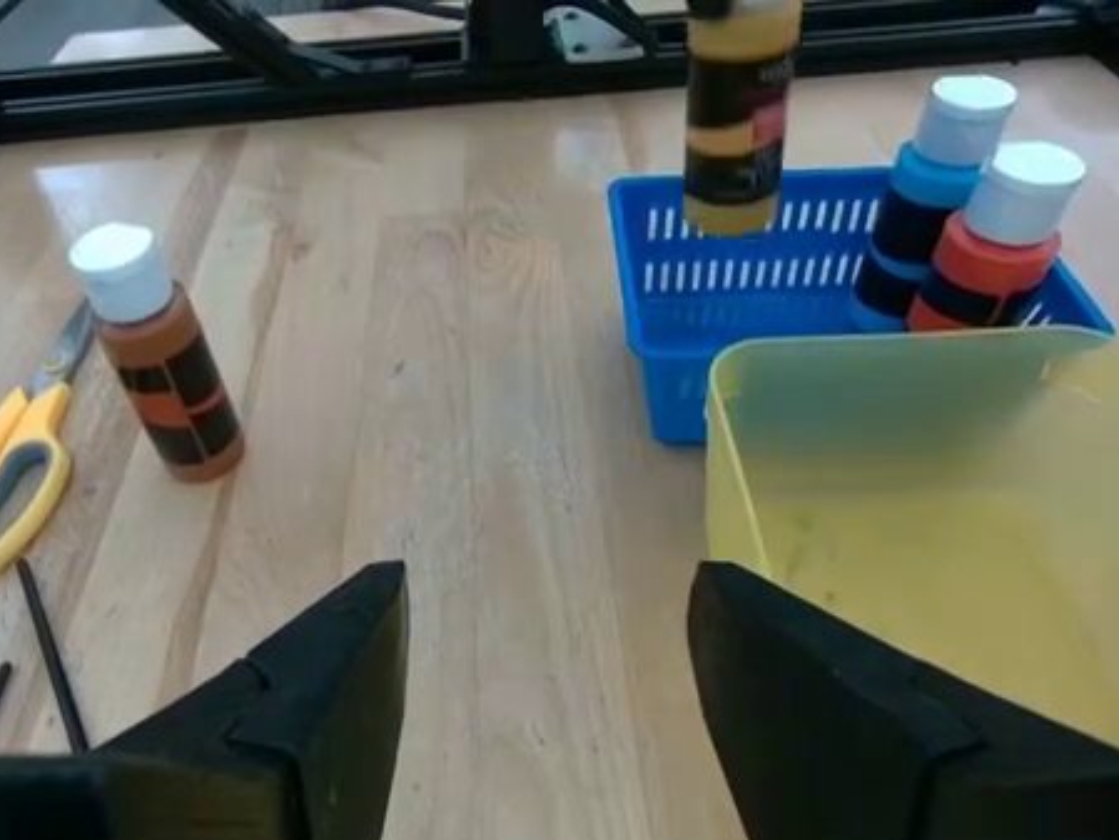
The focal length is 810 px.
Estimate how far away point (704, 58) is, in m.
0.233
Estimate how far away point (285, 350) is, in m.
0.371
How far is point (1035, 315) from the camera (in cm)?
28.1
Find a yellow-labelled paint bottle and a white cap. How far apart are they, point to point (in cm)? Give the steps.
Yellow-labelled paint bottle: pixel (743, 113), depth ≈ 23.8 cm
White cap: pixel (120, 272), depth ≈ 25.2 cm
Difference in the image plane ≈ 19.5 cm
Depth difference = 25.2 - 23.8 = 1.4 cm
Total distance = √(difference in the image plane² + depth difference²) = √(19.5² + 1.4²) = 19.6 cm
